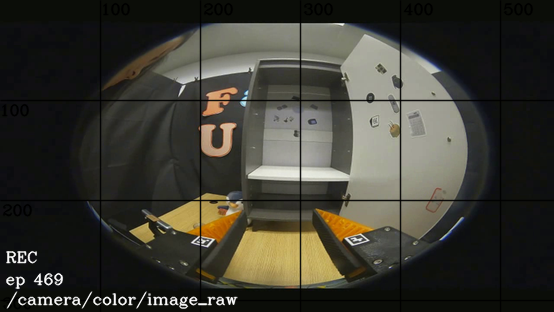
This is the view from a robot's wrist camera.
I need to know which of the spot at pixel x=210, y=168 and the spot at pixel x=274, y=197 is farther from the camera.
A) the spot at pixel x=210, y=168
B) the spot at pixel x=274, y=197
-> A)
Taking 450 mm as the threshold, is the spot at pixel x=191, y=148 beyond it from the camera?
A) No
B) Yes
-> B)
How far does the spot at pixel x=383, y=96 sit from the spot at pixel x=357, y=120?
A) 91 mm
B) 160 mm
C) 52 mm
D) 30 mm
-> B)
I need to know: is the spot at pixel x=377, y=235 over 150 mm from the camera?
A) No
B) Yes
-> A)
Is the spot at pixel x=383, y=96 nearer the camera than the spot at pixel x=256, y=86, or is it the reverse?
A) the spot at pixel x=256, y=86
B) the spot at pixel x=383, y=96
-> B)
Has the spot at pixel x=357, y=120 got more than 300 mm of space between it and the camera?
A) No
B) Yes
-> B)
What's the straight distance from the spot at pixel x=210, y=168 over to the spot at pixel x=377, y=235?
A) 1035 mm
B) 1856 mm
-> A)
